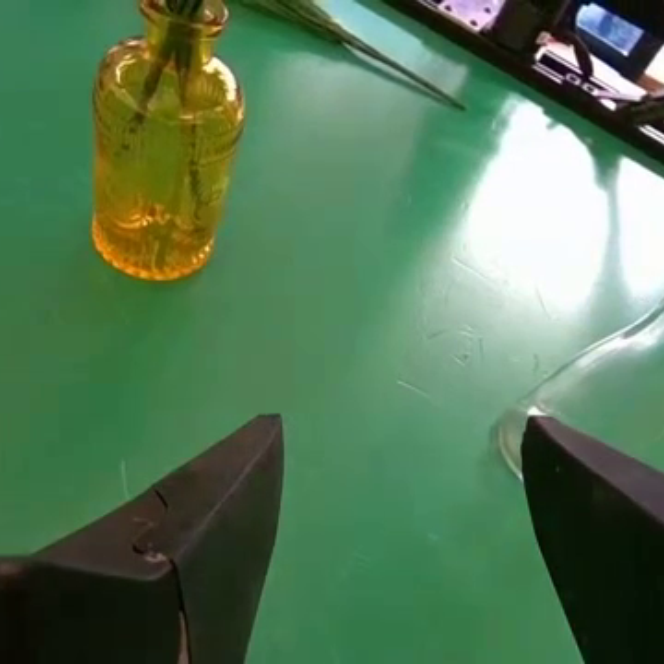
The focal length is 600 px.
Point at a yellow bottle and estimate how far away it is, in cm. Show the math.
Position in the image: (166, 100)
Opposite edges: (94, 140), (237, 140)
Apparent size = 237 - 94 = 143 px
Actual size ~ 6.4 cm
Distance = focal length * actual size / apparent size = 600 * 6.4 / 143 = 26.9 cm
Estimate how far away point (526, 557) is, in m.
0.304
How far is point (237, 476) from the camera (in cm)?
8.2
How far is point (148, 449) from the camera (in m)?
0.270
